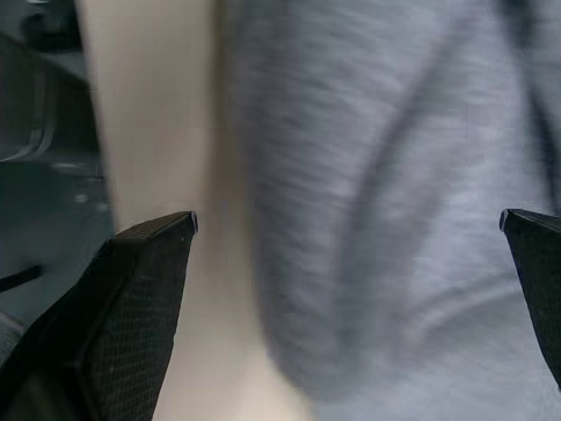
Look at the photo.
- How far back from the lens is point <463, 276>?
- 11.7 centimeters.
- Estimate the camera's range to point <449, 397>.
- 13.0 centimeters.
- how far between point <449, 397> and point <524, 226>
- 6.1 centimeters.
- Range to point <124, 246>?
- 7.6 centimeters.
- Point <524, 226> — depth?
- 9.3 centimeters.
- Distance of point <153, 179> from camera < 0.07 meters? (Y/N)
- N.
